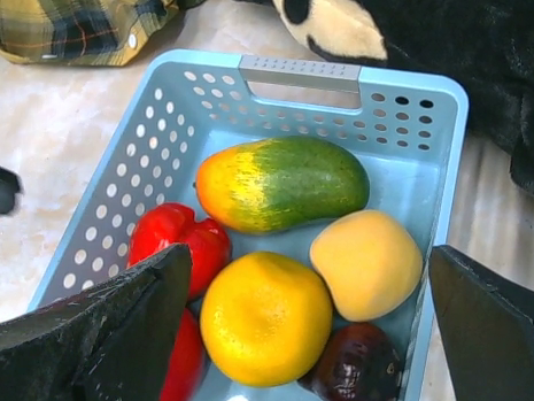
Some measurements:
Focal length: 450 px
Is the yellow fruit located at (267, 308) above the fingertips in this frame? no
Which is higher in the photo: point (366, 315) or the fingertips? the fingertips
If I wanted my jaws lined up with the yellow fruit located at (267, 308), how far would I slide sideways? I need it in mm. 26 millimeters left
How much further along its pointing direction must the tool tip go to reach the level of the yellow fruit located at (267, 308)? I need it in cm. 3.0 centimeters
